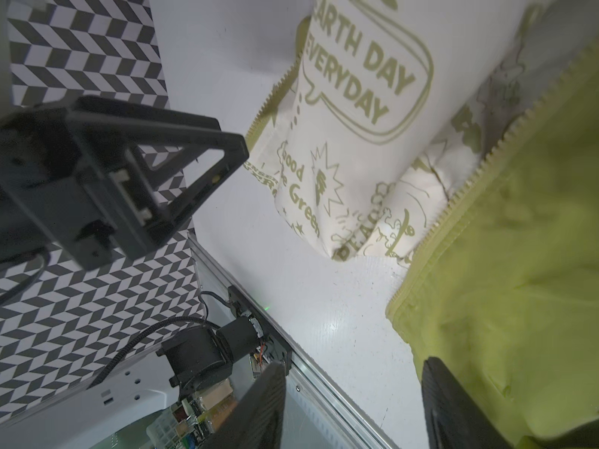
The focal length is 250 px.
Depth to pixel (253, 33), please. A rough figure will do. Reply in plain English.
Approximately 271 millimeters.
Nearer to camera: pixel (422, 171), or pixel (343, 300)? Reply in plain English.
That's pixel (422, 171).
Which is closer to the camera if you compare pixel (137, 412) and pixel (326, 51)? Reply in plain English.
It looks like pixel (326, 51) is nearer.
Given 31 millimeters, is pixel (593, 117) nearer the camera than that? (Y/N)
N
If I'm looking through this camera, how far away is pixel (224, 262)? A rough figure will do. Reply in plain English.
I'd estimate 537 millimeters.
